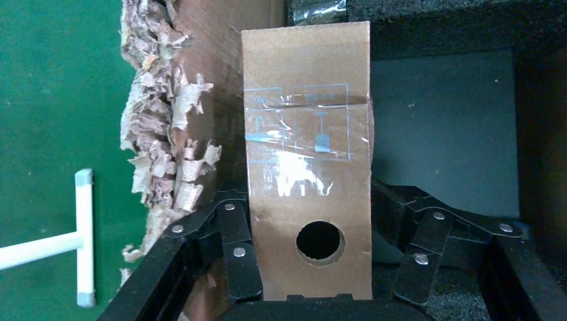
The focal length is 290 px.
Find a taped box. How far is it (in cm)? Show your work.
Position in the image: (308, 168)
Edges: (247, 166), (371, 160)
Apparent span = sqrt((371 - 247)^2 + (166 - 160)^2) = 124 px
Real span ≈ 5.3 cm
Distance = focal length * real span / apparent span = 290 * 5.3 / 124 = 12.4 cm
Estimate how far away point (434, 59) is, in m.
0.31
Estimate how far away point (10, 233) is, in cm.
40.9
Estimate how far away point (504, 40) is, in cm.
27.1
